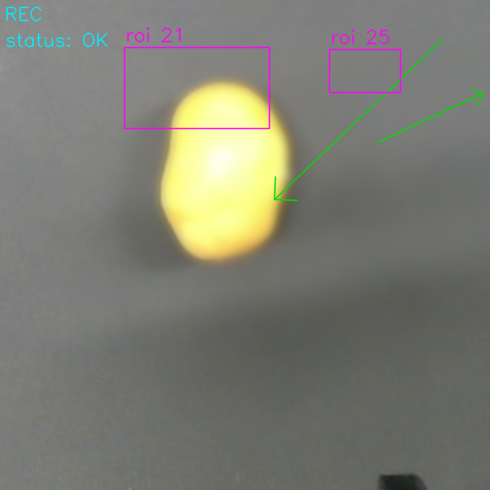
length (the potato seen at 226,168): 96 mm.
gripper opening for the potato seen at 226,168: 66 mm.
